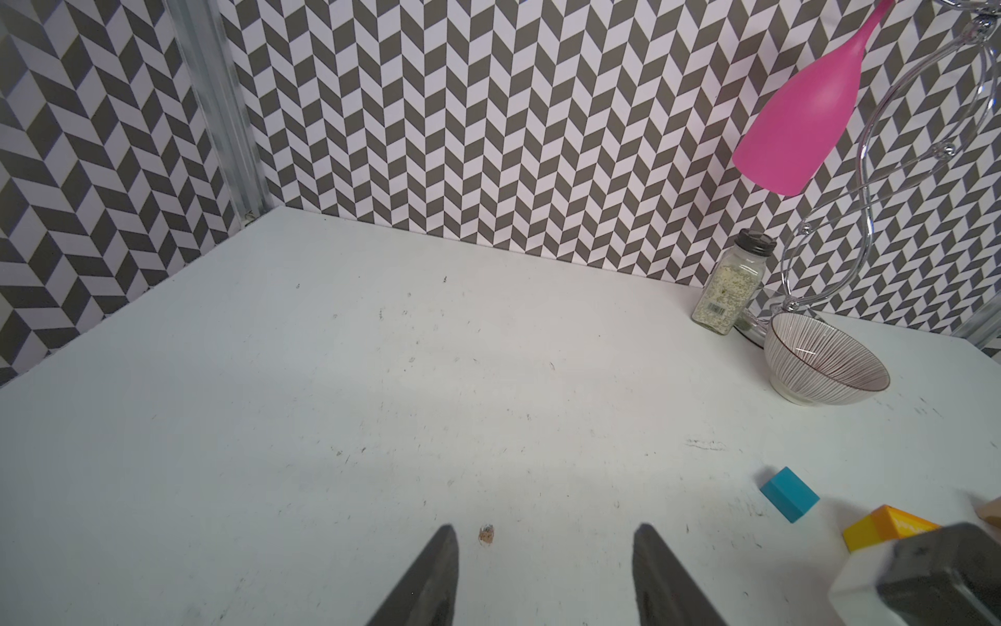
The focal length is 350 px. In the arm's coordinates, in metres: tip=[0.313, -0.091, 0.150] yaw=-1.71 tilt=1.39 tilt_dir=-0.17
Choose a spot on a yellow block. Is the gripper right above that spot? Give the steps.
Yellow block: pixel (888, 525)
Where the gripper would land: below the picture
Offset right in the picture ≈ 0.271 m
Offset up in the picture ≈ 0.077 m
Picture right, in the arm's axes = (cos(yaw), sin(yaw)) = (cos(-1.71), sin(-1.71)) = (-0.139, -0.990)
Picture up, in the arm's axes = (-sin(yaw), cos(yaw)) = (0.990, -0.139)
Move = offset right × picture right + offset up × picture up = 0.271 × (-0.139, -0.990) + 0.077 × (0.990, -0.139) = (0.039, -0.279) m
Target = tip + move = (0.313, -0.091) + (0.039, -0.279) = (0.352, -0.370) m
Length of the move = √(0.039² + (-0.279)²) = 0.282 m
Lined up (within 0.02 m)? 0.282 ≥ 0.02, so no
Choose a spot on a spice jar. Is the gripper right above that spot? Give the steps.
Spice jar: pixel (738, 272)
Where the gripper would land: below the picture
Offset right in the picture ≈ 0.249 m
Offset up in the picture ≈ 0.328 m
Picture right, in the arm's axes = (cos(yaw), sin(yaw)) = (cos(-1.71), sin(-1.71)) = (-0.139, -0.990)
Picture up, in the arm's axes = (-sin(yaw), cos(yaw)) = (0.990, -0.139)
Move = offset right × picture right + offset up × picture up = 0.249 × (-0.139, -0.990) + 0.328 × (0.990, -0.139) = (0.290, -0.292) m
Target = tip + move = (0.313, -0.091) + (0.290, -0.292) = (0.603, -0.383) m
Length of the move = √(0.290² + (-0.292)²) = 0.412 m
Lined up (within 0.02 m)? 0.412 ≥ 0.02, so no
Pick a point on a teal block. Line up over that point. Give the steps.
Teal block: pixel (787, 492)
Where the gripper would land: below the picture
Offset right in the picture ≈ 0.226 m
Offset up in the picture ≈ 0.109 m
Picture right, in the arm's axes = (cos(yaw), sin(yaw)) = (cos(-1.71), sin(-1.71)) = (-0.139, -0.990)
Picture up, in the arm's axes = (-sin(yaw), cos(yaw)) = (0.990, -0.139)
Move = offset right × picture right + offset up × picture up = 0.226 × (-0.139, -0.990) + 0.109 × (0.990, -0.139) = (0.076, -0.239) m
Target = tip + move = (0.313, -0.091) + (0.076, -0.239) = (0.389, -0.330) m
Length of the move = √(0.076² + (-0.239)²) = 0.251 m
Lined up to begin with (within 0.02 m)? 0.251 ≥ 0.02, so no
